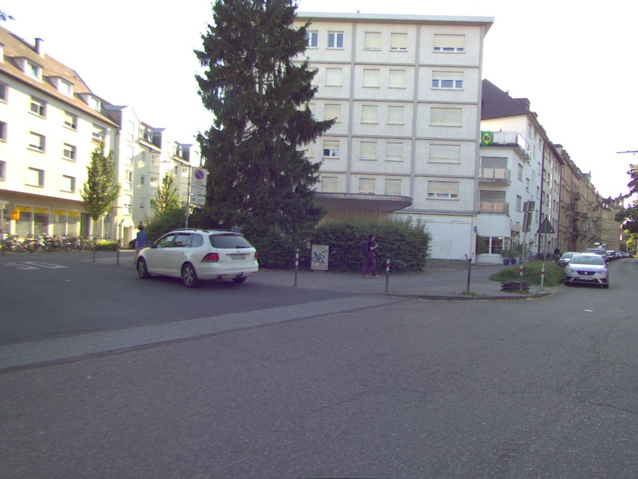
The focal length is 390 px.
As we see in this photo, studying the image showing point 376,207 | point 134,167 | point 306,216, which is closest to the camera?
point 306,216

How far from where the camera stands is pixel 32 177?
33.7 meters

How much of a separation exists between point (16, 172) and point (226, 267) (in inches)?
1222

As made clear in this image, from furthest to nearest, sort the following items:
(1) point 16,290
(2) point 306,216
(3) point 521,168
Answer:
(3) point 521,168, (2) point 306,216, (1) point 16,290

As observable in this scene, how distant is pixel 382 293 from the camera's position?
33.8 ft

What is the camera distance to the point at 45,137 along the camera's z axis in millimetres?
34799

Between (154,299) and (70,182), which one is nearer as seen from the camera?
(154,299)

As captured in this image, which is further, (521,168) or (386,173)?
(521,168)

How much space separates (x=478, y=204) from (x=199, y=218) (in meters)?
27.0

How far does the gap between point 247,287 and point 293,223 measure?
7361 mm

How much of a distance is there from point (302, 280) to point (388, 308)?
4.11 m

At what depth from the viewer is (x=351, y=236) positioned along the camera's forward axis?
55.8ft

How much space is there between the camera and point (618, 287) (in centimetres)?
1531

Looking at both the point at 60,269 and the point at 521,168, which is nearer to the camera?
the point at 60,269

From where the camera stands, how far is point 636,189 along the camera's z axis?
35504mm

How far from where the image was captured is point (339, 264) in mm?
17411

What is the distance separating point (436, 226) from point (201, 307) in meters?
27.1

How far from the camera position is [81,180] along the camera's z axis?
111 ft

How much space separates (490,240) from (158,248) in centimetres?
3732

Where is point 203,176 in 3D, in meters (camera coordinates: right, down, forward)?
(-4.21, -2.21, 14.66)

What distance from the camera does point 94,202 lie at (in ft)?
110

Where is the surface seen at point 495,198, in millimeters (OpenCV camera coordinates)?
(16249, -3637, 35305)

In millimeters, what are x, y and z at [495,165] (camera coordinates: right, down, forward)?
(16276, -6567, 35210)
